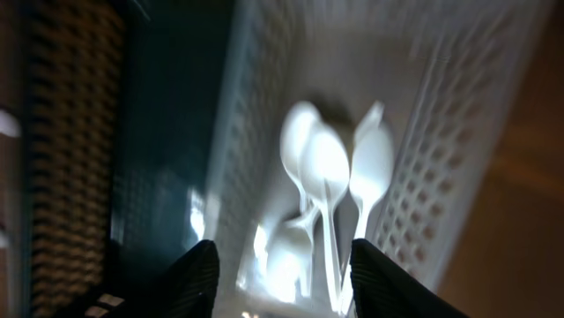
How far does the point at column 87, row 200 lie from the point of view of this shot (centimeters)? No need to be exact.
It's 23 centimeters away.
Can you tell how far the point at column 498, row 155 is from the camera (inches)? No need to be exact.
I'd say 9 inches.
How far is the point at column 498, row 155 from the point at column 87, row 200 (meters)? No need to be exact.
It comes to 0.33 meters.
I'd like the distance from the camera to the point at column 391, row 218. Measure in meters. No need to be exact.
That's 0.24 meters.
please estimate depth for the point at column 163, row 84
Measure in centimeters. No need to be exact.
About 24 centimeters from the camera.
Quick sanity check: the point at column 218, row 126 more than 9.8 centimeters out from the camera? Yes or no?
yes
